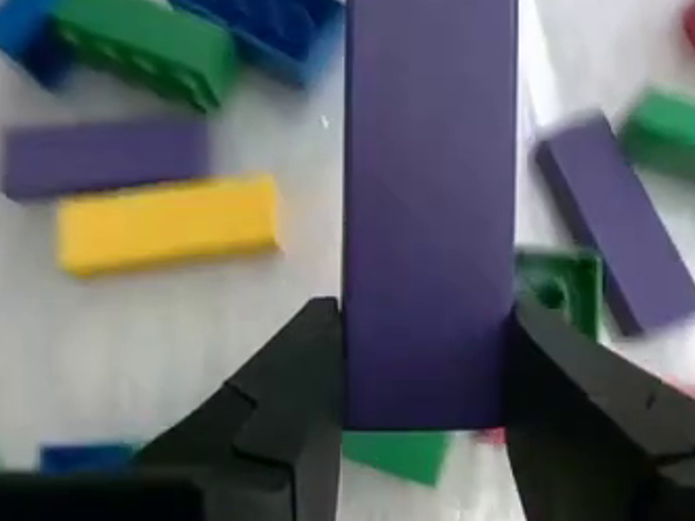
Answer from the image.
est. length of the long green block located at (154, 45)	66 mm
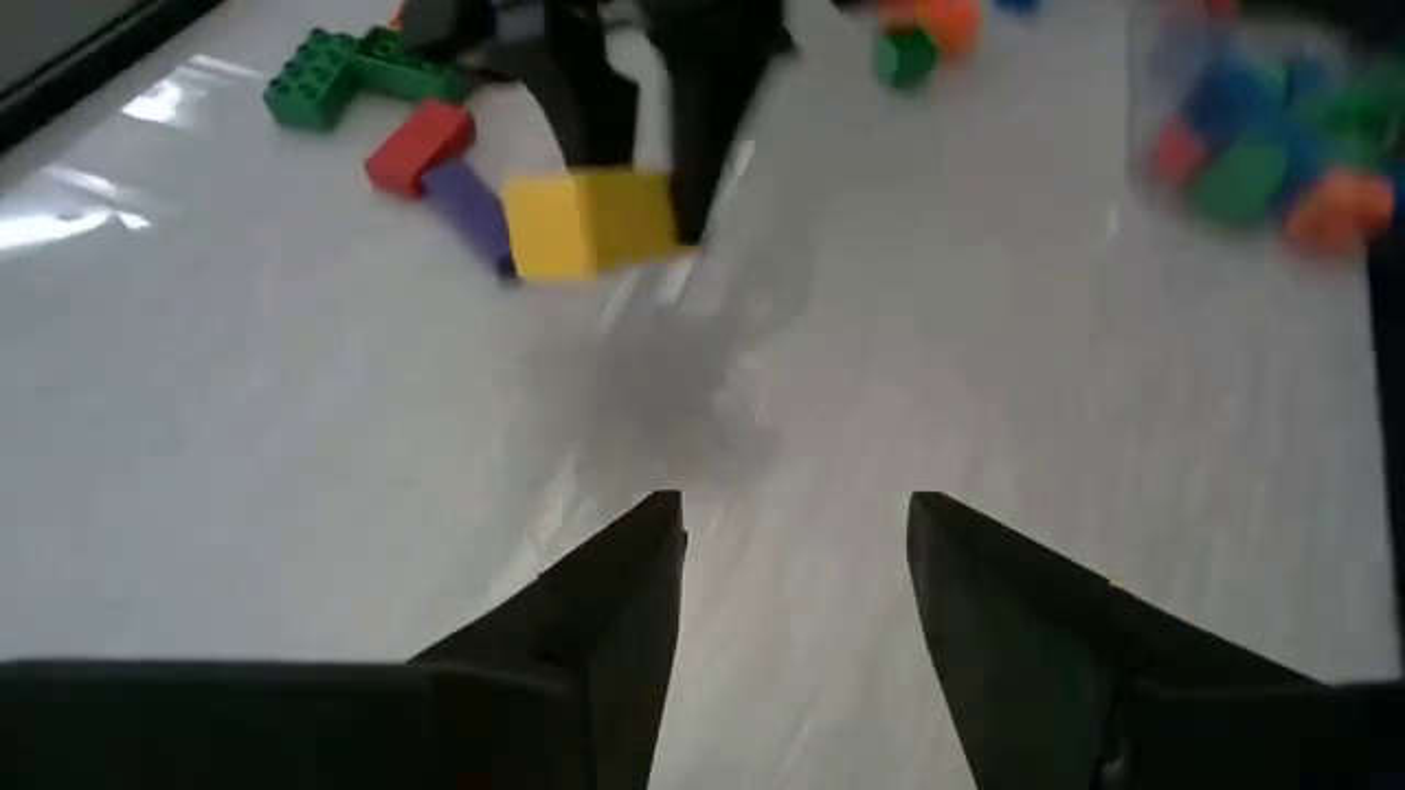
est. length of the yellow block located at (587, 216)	51 mm
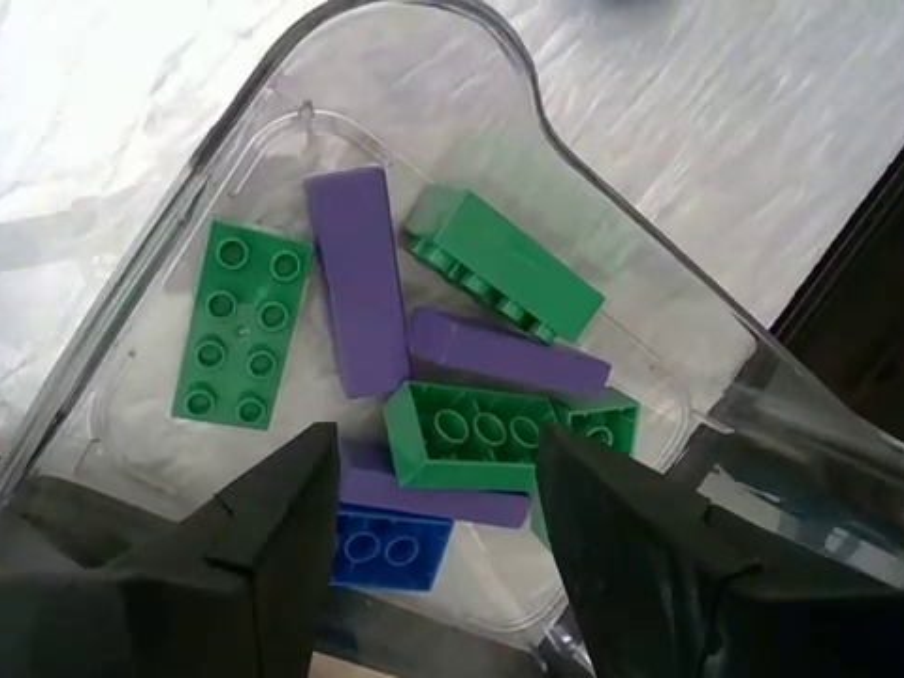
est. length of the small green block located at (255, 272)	62 mm
